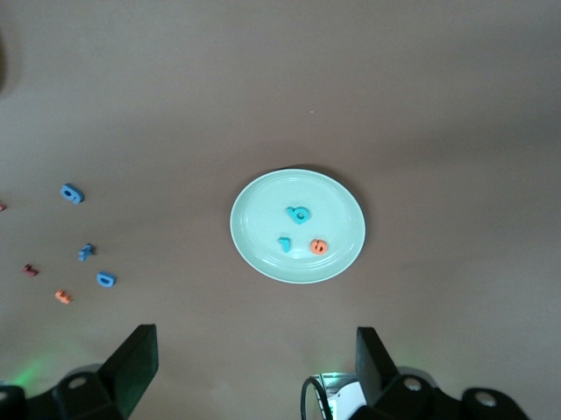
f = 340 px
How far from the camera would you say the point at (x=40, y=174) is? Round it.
54 cm

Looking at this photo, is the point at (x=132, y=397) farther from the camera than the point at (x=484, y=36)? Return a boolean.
false

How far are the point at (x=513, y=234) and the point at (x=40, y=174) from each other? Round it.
73 cm

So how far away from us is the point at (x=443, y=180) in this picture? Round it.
45 cm

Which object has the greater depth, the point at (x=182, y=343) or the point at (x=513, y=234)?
the point at (x=182, y=343)

